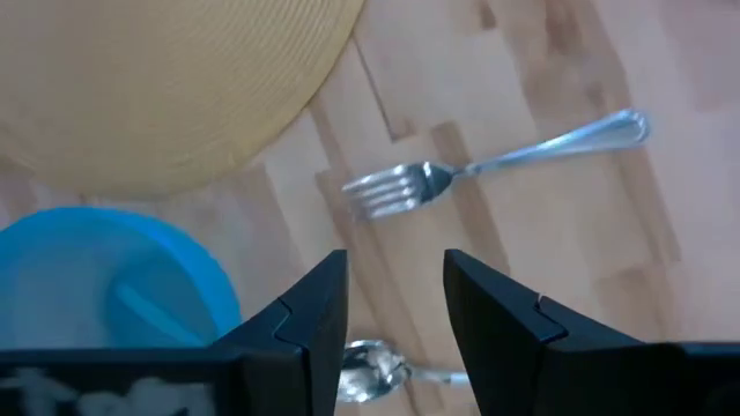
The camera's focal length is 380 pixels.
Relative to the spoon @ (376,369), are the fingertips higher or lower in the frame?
In the frame, the fingertips appear higher than the spoon @ (376,369).
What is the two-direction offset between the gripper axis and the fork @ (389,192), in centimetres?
Move the gripper 0.3 centimetres right and 2.3 centimetres down.
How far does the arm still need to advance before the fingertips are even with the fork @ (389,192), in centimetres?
14.0 centimetres or so.
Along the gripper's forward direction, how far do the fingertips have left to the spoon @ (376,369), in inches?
4.0 inches along the approach axis.
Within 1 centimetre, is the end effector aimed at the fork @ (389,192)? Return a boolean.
false
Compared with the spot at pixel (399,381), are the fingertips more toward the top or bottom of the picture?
The fingertips are nearer the top of the picture than the spot at pixel (399,381).
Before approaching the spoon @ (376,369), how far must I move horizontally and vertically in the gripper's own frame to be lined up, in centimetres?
It's 0.5 centimetres left and 13.5 centimetres down.
